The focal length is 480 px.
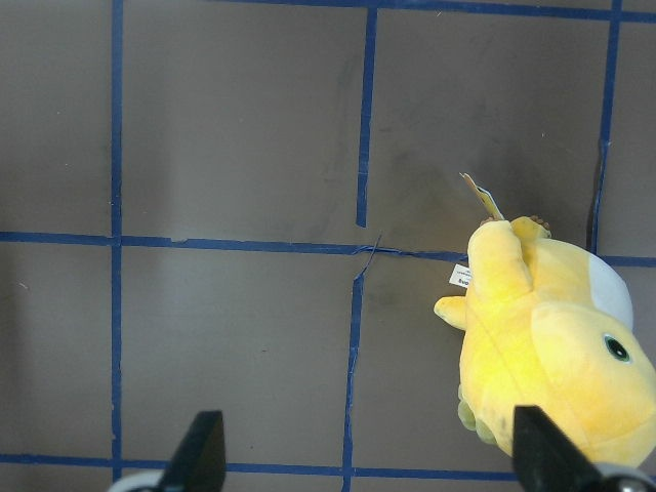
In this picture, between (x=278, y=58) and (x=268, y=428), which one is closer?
(x=278, y=58)

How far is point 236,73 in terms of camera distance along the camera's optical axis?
45.6 centimetres

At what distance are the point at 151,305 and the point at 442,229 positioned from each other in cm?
30.1

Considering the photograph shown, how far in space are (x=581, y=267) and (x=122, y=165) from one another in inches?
16.33

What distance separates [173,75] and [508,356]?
385 millimetres

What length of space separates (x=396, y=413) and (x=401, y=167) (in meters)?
0.251

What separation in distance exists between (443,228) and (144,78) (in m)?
0.324

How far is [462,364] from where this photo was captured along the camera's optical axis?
348 mm

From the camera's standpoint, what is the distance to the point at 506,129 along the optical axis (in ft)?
1.514

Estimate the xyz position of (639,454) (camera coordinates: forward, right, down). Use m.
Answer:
(0.274, 0.179, 0.120)

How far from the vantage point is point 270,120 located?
46.1 centimetres

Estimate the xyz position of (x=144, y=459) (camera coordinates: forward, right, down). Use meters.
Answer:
(0.495, -0.193, 0.221)

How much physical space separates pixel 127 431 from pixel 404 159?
15.58 inches

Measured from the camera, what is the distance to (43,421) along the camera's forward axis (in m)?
0.490

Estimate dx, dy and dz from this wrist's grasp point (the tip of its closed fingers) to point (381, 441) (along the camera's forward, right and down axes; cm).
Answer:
(33.3, 4.2, 14.3)

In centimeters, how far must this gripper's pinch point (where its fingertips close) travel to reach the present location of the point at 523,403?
17.5

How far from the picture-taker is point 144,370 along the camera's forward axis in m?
0.486

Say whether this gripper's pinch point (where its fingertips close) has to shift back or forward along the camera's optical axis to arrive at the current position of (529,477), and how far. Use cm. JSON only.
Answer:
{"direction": "back", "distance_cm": 2.7}

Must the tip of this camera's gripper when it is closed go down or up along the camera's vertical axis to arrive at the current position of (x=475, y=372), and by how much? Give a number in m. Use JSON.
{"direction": "down", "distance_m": 0.029}

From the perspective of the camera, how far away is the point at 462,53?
1.491 feet

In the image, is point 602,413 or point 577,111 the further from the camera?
point 577,111

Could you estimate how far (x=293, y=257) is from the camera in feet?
1.555

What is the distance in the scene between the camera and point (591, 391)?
0.276 m

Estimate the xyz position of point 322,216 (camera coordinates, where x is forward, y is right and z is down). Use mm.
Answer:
(470, -7, -31)

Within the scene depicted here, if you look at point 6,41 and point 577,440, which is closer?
point 577,440
